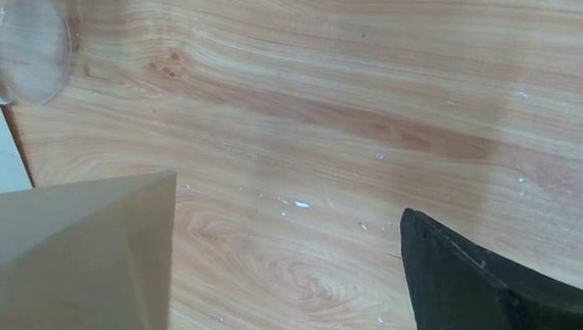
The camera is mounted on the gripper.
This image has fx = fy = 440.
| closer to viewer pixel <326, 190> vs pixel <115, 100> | Pixel <326, 190>. |
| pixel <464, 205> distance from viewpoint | 8.8 inches. |
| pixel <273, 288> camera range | 10.7 inches. |
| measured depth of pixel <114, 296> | 4.0 inches. |
